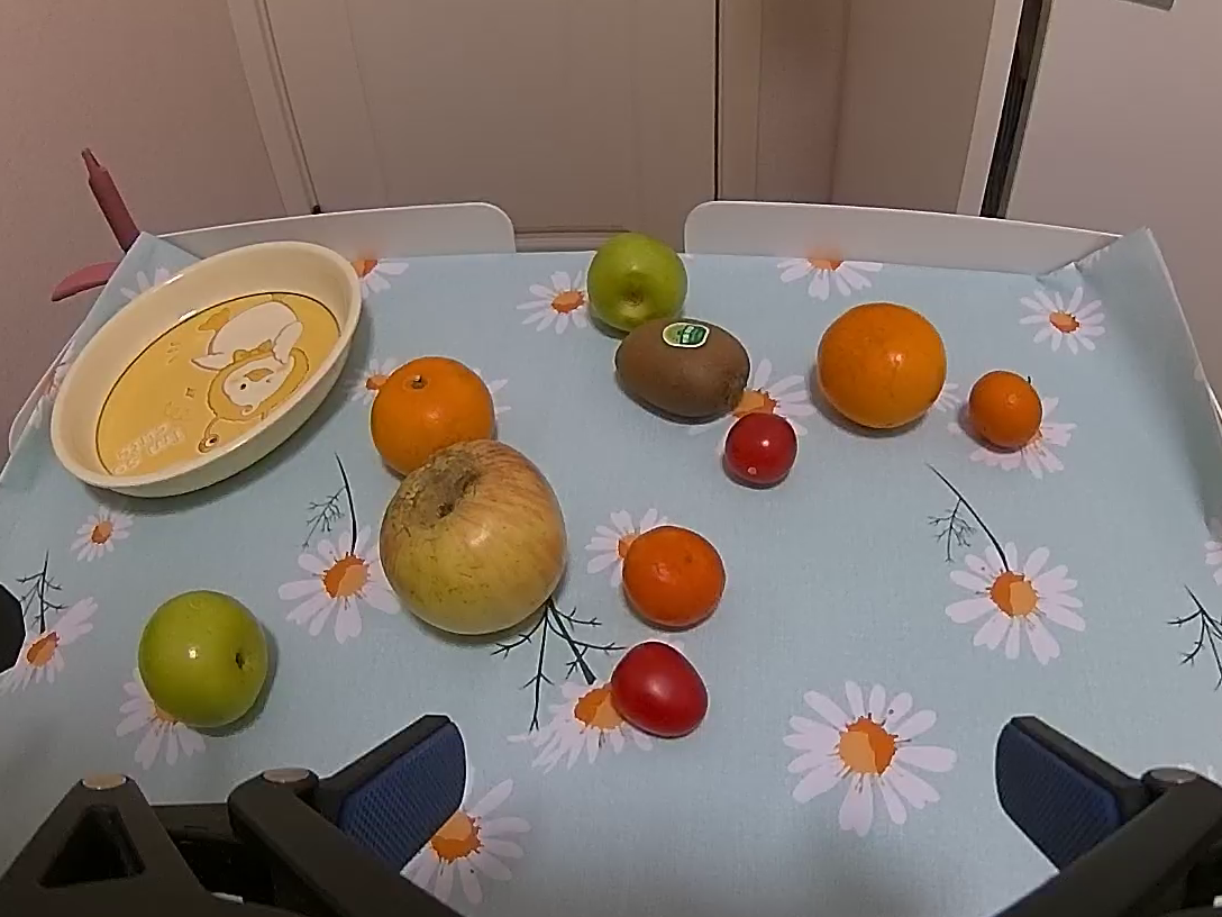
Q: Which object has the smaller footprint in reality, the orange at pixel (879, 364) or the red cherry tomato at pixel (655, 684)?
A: the red cherry tomato
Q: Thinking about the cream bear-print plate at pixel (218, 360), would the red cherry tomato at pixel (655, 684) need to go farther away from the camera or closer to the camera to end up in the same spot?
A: farther
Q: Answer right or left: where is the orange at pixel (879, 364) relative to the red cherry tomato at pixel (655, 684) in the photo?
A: right
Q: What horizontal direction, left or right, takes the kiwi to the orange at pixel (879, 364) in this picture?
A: right
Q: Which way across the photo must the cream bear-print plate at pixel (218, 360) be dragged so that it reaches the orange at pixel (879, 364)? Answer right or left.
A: right
